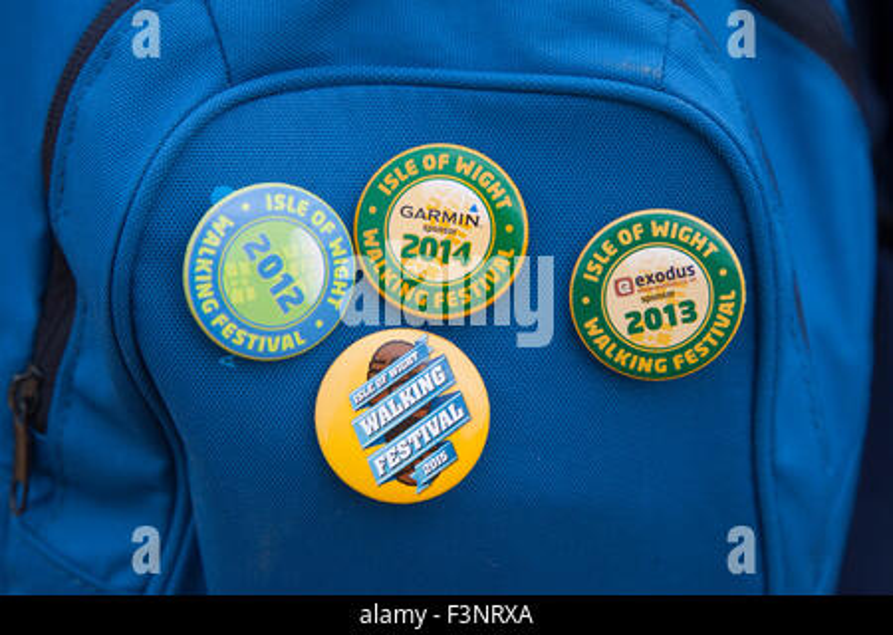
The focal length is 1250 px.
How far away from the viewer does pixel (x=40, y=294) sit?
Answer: Roughly 11.8 inches.
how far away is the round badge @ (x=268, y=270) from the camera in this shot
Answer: Roughly 10.4 inches.
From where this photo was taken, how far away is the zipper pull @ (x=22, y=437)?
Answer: Roughly 11.9 inches.
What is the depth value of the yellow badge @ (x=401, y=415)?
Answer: Roughly 10.6 inches.
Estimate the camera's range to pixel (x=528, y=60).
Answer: Roughly 10.4 inches.
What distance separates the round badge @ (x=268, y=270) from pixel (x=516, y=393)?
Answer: Roughly 2.4 inches.
